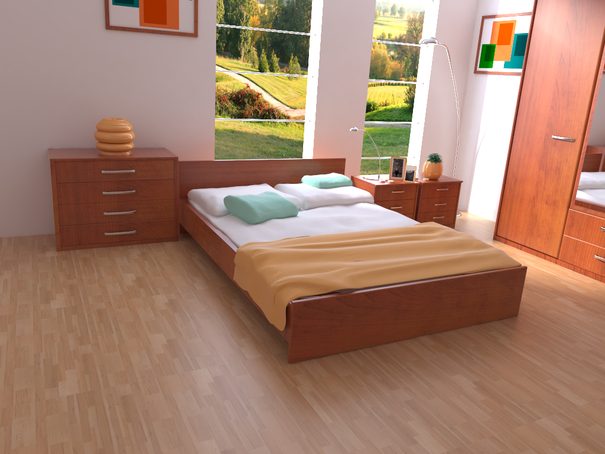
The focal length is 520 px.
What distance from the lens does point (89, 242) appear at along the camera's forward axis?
3.56 metres

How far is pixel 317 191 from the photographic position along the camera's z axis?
12.7 ft

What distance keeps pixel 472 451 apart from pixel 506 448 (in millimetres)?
131

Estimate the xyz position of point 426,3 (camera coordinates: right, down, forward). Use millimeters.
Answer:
(1162, -2084, 4895)

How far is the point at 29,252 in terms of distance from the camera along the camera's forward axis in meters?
3.43

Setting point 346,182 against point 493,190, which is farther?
point 493,190

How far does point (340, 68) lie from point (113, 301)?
9.08 feet

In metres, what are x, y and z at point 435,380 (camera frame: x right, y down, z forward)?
(0.57, 0.66, 2.26)

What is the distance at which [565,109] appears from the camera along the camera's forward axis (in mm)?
3711

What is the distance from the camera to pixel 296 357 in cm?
233

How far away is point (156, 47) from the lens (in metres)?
3.78

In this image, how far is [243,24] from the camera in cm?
609

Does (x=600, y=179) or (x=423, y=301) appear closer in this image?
(x=423, y=301)

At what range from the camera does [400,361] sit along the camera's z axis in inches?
94.5

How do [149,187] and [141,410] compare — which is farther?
[149,187]

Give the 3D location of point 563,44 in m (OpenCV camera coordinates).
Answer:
(1.83, -1.28, 3.69)

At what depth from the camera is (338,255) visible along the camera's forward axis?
275 cm

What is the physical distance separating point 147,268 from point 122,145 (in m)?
0.89

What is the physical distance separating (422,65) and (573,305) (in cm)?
279

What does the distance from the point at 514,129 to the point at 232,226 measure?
2.41 meters

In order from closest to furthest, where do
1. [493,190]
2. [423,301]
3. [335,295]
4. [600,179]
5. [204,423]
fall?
[204,423], [335,295], [423,301], [600,179], [493,190]

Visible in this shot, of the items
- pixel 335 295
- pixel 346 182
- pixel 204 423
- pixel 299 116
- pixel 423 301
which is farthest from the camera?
pixel 299 116

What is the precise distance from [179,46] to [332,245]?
79.8 inches
